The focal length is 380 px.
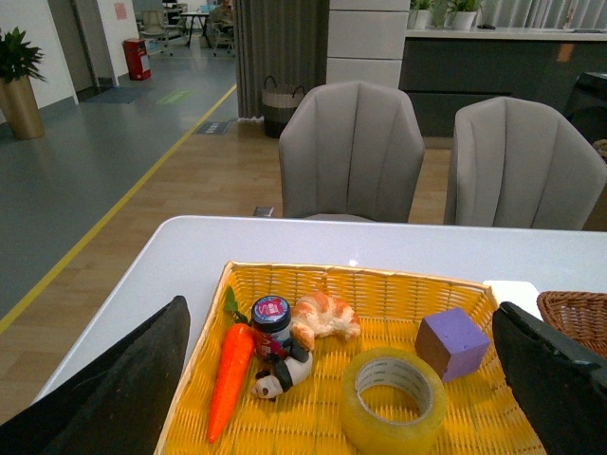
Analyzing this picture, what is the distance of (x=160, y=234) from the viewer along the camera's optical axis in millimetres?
764

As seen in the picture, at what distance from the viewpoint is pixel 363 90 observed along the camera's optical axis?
3.344 ft

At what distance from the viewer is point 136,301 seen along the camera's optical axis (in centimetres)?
59.5

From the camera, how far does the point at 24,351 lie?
133.8cm

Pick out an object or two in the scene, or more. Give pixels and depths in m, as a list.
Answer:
- tape (379, 431): 0.357 m

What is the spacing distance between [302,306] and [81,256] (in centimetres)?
169.8

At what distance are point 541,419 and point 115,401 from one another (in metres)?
0.087

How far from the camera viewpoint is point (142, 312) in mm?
572

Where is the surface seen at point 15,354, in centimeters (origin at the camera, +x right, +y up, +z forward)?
(-101.6, -43.1, 132.6)

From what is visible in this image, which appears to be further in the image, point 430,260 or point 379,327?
point 430,260

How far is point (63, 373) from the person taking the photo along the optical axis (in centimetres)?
47.3

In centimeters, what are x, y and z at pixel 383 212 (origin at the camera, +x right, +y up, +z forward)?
(23.1, 5.6, 108.4)

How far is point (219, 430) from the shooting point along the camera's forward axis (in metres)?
0.386

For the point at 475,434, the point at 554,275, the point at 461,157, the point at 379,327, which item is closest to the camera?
the point at 475,434

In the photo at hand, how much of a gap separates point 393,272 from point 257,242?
0.999 ft

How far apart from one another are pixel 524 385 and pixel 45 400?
0.097 metres

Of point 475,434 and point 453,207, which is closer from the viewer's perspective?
point 475,434

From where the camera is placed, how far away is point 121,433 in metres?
0.071
